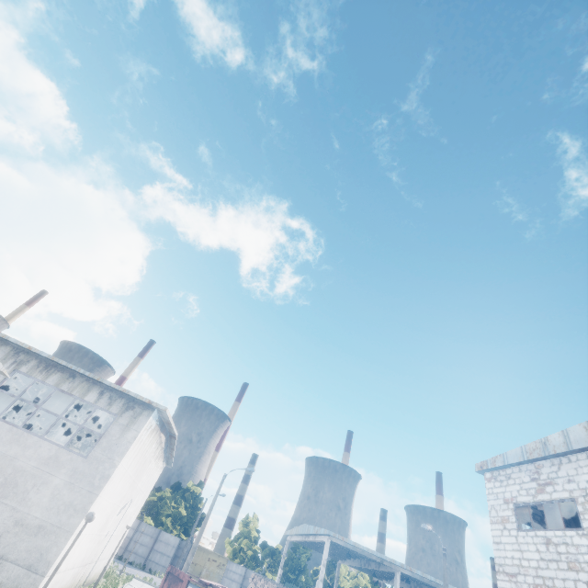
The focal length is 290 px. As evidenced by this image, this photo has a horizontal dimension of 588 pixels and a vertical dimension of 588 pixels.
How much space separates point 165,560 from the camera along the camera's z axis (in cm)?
3541

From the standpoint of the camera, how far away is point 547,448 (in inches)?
511

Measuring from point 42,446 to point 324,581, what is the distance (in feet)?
177

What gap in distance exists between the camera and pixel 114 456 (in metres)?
13.7

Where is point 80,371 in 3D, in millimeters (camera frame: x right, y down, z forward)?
(-10944, 3977, 15062)

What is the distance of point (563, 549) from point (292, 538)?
32.1 m

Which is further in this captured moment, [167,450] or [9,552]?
[167,450]

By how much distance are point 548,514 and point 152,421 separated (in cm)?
2116

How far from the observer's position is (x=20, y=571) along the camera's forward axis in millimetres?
10812

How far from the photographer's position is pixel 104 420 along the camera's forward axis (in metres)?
24.4

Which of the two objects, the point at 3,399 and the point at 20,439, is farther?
the point at 3,399

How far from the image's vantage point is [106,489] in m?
13.3

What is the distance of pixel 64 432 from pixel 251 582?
21315mm

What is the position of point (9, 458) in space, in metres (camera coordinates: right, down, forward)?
(-12.17, 7.06, 12.59)

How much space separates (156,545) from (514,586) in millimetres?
39911

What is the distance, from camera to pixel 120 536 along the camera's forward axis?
2170 centimetres

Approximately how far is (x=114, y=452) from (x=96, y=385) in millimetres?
3563

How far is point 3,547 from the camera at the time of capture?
11.0m

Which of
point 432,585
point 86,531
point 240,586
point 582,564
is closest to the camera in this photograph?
point 582,564

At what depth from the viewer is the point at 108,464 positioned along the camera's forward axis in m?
13.4

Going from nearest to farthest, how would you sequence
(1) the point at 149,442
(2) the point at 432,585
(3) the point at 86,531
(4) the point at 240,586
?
1. (3) the point at 86,531
2. (1) the point at 149,442
3. (2) the point at 432,585
4. (4) the point at 240,586

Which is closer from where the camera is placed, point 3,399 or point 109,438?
point 109,438

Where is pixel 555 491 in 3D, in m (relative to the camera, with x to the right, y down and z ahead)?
(10.88, 8.20, 12.23)
